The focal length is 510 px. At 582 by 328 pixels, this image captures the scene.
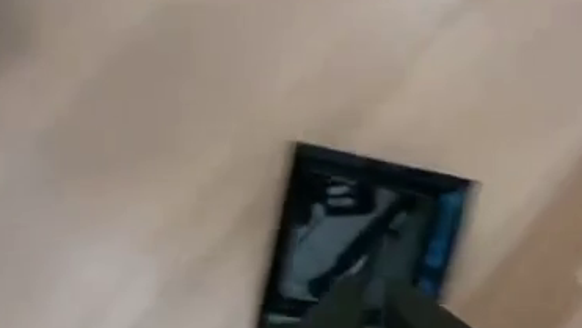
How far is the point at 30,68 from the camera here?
15.9 centimetres

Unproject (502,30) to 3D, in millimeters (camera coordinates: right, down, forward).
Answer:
(74, -46, 176)

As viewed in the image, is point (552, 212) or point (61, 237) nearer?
point (61, 237)

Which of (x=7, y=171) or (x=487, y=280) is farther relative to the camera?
(x=487, y=280)

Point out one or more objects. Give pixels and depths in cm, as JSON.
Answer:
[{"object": "small square black plate", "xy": [330, 226], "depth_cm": 17.3}]

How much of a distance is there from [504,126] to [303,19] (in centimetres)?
8.1

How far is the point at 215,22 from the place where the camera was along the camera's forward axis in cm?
16.4

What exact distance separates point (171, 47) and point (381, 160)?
0.252 ft

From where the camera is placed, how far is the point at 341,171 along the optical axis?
172 mm

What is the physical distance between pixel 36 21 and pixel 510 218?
17.0cm

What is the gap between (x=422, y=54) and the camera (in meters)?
0.173

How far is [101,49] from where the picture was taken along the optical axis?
0.161 meters

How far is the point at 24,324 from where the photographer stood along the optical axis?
16.7cm

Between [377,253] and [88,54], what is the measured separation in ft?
0.365

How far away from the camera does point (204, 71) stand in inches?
6.51

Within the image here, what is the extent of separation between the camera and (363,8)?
16.9 centimetres

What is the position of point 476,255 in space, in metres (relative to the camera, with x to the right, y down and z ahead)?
(0.070, 0.034, 0.185)
